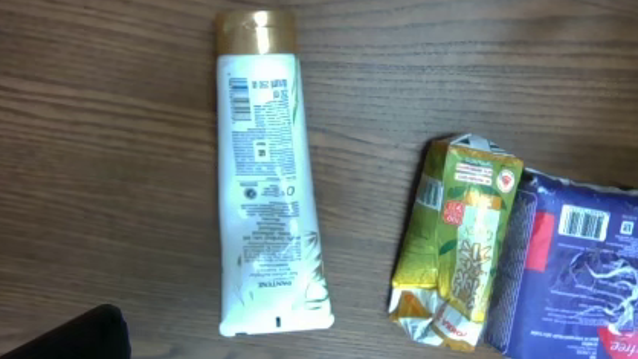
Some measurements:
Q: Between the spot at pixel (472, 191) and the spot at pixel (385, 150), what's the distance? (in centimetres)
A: Best guess: 7.1 cm.
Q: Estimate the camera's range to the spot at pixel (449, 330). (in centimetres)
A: That's 31.9 cm.
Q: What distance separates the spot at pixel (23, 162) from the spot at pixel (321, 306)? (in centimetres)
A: They're about 21.4 cm apart.
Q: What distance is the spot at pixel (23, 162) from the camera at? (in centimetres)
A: Estimated at 34.0 cm.
